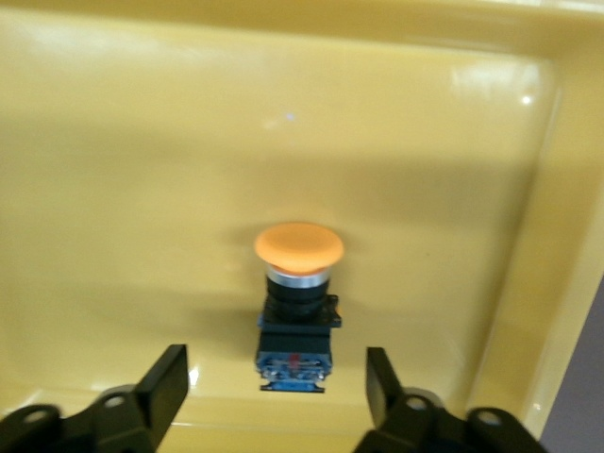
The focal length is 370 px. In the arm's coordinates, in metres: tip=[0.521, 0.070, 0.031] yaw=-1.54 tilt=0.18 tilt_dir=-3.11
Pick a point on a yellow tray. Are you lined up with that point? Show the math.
Yellow tray: pixel (428, 129)
Spot straight below the gripper: (280, 357)
Error right in the picture ≈ 0.068 m
Error up in the picture ≈ 0.099 m
Picture right, in the arm's axes = (cos(yaw), sin(yaw)) = (cos(-1.54), sin(-1.54)) = (0.031, -1.000)
Picture up, in the arm's axes = (-sin(yaw), cos(yaw)) = (1.000, 0.031)
Move = error right * picture right + error up * picture up = 0.068 * (0.031, -1.000) + 0.099 * (1.000, 0.031) = (0.101, -0.065) m
New position = tip + move = (0.521, 0.070) + (0.101, -0.065) = (0.622, 0.005) m
Distance to move = sqrt(0.101^2 + (-0.065)^2) = 0.120 m
Lined up (within 0.02 m)? 0.120 >= 0.02, so no
